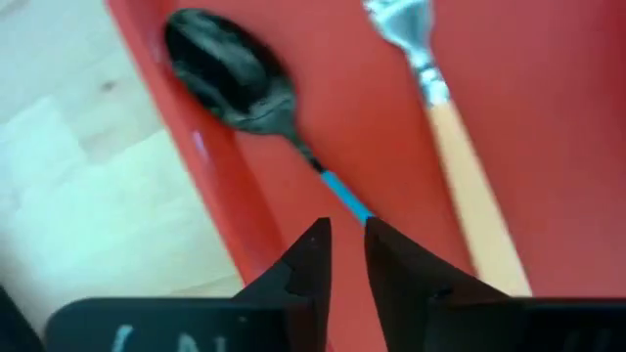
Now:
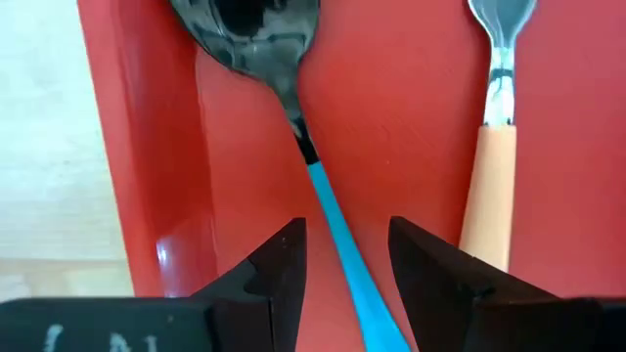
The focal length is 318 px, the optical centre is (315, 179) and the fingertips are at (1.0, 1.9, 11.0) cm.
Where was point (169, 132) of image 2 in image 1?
[233, 185]
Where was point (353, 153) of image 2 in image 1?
[352, 160]
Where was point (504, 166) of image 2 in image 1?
[456, 130]
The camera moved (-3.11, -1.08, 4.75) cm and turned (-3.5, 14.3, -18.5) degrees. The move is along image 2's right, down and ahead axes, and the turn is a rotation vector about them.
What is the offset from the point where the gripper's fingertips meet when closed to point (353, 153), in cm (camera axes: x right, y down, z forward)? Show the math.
Same point in image 1: (352, 160)
Lens distortion: small
Without the rotation = (352, 160) rotated by (3.5, -14.3, 18.5) degrees = (281, 141)
Shift in x = 281 − 353 = -72 px
Pixels from centre = 281 − 315 = -34 px
Depth = (focal length × move right − pixels from centre × move ahead) ÷ shift = (318 × (-3.11) − (-34) × 4.75) ÷ (-72) = (-988.98 − (-161.5)) ÷ (-72) = -827.48 ÷ (-72) = 11.5 cm
Right of the camera = (x − centre x) × depth ÷ focal length = (353 − 315) × 11.5 ÷ 318 = 1.4 cm
Down from the camera = (y − centre y) × depth ÷ focal length = (153 − 179) × 11.5 ÷ 318 = -0.9 cm
From the fingertips = (right, down, depth) − fingertips = (1.4, -0.9, 11.5) − (1.0, 1.9, 11.0) = (0.4, -2.8, 0.5) cm
Between the fingers? no
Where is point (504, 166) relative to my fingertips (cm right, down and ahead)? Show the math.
Same point in image 1: (456, 130)
Lens distortion: small
Without the rotation = (456, 130) rotated by (3.5, -14.3, 18.5) degrees = (381, 147)
Shift in x = 381 − 504 = -123 px
Pixels from centre = 381 − 315 = 66 px
Depth = (focal length × move right − pixels from centre × move ahead) ÷ shift = (318 × (-3.11) − 66 × 4.75) ÷ (-123) = (-988.98 − 313.5) ÷ (-123) = -1302.48 ÷ (-123) = 10.6 cm
Right of the camera = (x − centre x) × depth ÷ focal length = (504 − 315) × 10.6 ÷ 318 = 6.3 cm
Down from the camera = (y − centre y) × depth ÷ focal length = (166 − 179) × 10.6 ÷ 318 = -0.4 cm
From the fingertips = (right, down, depth) − fingertips = (6.3, -0.4, 10.6) − (1.0, 1.9, 11.0) = (5.3, -2.3, -0.4) cm
Between the fingers? no
